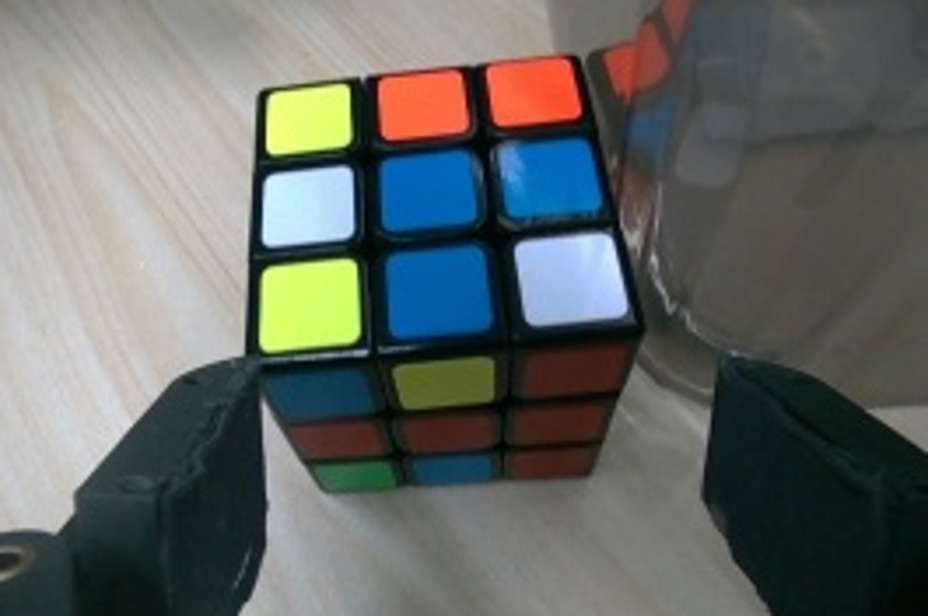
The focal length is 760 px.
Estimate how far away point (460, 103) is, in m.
0.125
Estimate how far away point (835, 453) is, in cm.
7.3
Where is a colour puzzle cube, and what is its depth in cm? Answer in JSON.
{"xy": [442, 330], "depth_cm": 10.6}
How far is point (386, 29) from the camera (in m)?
0.219
